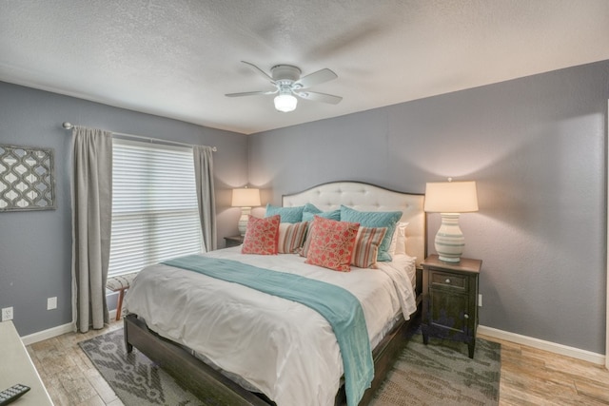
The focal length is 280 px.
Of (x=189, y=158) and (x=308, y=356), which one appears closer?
(x=308, y=356)

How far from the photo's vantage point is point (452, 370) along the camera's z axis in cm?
221

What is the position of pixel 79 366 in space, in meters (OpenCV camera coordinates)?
(-1.85, 1.35, 2.30)

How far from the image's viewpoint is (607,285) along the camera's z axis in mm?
2229

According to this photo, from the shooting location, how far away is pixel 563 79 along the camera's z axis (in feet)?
7.85

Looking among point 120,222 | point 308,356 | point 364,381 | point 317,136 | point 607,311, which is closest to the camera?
point 308,356

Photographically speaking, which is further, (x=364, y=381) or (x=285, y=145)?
(x=285, y=145)

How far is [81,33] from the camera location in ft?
6.01

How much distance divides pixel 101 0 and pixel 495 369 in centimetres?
365

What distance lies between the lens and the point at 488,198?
2738mm

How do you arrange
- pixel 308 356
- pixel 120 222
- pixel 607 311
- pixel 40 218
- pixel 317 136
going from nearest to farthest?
pixel 308 356, pixel 607 311, pixel 40 218, pixel 120 222, pixel 317 136

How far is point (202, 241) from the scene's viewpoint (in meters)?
4.10

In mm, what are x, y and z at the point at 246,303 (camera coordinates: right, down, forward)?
(-341, 597, 1652)

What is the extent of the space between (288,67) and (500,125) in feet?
6.82

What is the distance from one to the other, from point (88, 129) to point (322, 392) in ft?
11.0

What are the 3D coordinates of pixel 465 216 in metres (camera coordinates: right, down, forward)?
(1.66, 0.14, 2.87)

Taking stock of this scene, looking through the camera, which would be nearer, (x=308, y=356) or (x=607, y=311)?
(x=308, y=356)

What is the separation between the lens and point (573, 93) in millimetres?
2359

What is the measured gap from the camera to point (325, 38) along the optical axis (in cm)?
190

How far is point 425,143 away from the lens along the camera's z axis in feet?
10.1

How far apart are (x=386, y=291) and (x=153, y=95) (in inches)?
117

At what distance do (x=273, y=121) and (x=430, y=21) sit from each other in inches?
103

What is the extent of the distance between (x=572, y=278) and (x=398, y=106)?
2.30 meters
